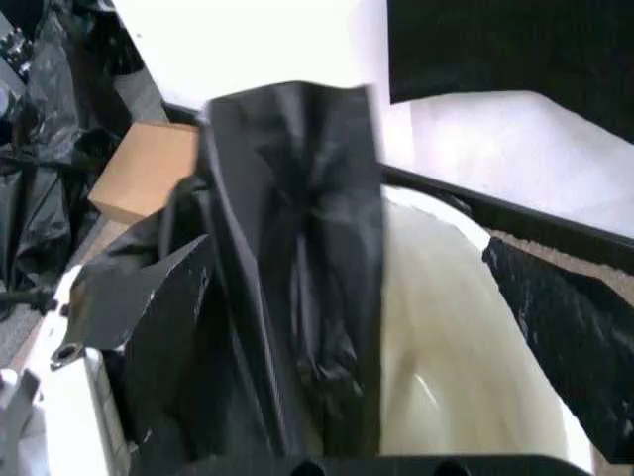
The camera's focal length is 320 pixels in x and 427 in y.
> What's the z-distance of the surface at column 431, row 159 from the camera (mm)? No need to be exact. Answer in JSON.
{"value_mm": 504}
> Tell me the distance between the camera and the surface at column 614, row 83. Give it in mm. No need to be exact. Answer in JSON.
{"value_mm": 268}
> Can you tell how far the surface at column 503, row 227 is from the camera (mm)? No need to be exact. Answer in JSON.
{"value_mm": 528}
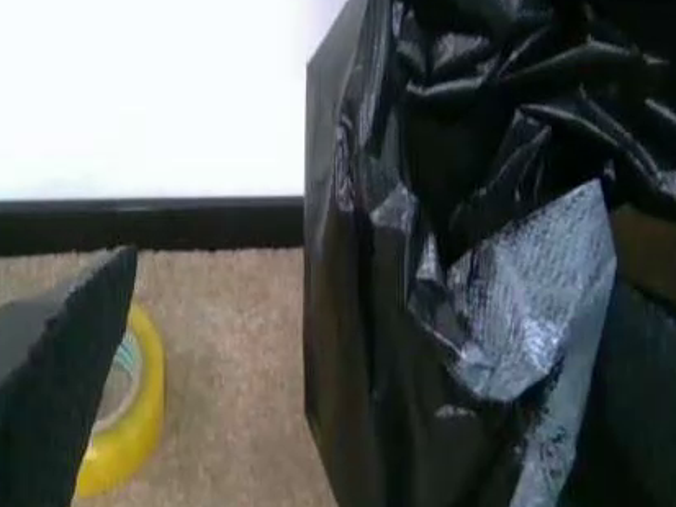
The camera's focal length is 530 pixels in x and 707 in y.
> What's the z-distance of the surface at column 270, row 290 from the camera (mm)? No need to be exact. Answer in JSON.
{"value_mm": 536}
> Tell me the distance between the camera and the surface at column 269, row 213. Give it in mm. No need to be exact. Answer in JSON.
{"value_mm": 537}
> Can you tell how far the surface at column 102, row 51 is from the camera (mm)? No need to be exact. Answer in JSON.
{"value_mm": 375}
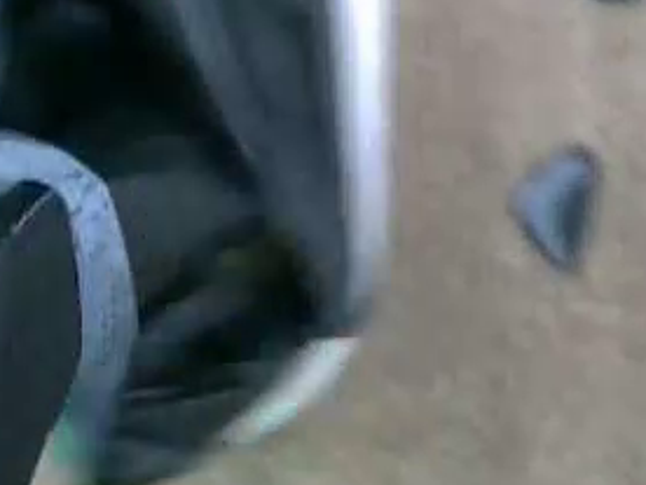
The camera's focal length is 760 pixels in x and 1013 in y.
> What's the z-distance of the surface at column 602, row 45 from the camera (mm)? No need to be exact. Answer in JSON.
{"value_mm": 506}
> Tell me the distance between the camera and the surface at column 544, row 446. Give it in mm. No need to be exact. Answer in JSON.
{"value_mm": 425}
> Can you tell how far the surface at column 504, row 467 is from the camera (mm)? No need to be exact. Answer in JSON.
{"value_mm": 424}
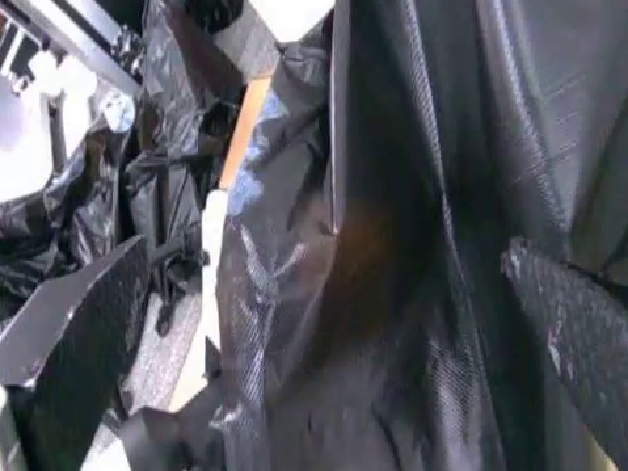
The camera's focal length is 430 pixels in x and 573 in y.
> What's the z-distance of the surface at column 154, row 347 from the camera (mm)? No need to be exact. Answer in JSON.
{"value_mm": 869}
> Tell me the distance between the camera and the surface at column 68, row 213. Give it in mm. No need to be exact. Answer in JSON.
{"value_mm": 875}
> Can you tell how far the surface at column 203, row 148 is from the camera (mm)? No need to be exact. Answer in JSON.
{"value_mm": 827}
